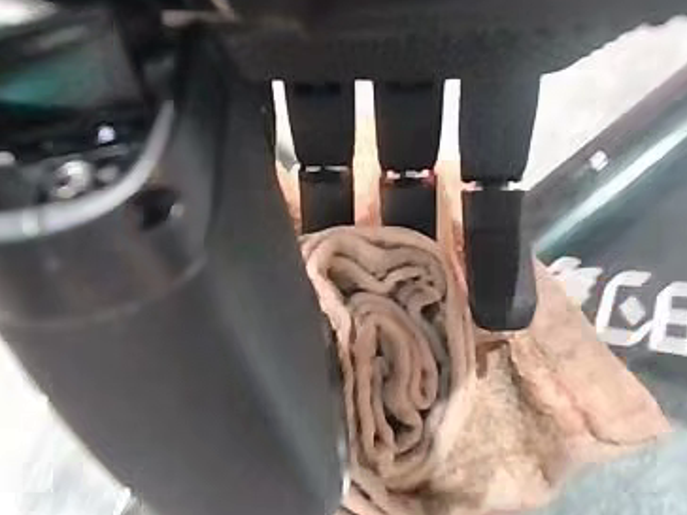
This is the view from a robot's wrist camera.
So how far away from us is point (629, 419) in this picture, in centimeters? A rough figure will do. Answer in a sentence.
The distance between the lens and point (629, 419) is 13 cm.
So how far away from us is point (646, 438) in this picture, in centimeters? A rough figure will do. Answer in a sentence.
The distance between the lens and point (646, 438) is 13 cm.
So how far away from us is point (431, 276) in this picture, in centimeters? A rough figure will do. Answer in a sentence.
The distance between the lens and point (431, 276) is 12 cm.
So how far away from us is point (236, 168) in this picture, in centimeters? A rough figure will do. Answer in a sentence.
The distance between the lens and point (236, 168) is 6 cm.
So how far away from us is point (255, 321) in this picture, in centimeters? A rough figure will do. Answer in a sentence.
The distance between the lens and point (255, 321) is 7 cm.
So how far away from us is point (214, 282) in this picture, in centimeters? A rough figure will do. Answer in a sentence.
The distance between the lens and point (214, 282) is 6 cm.
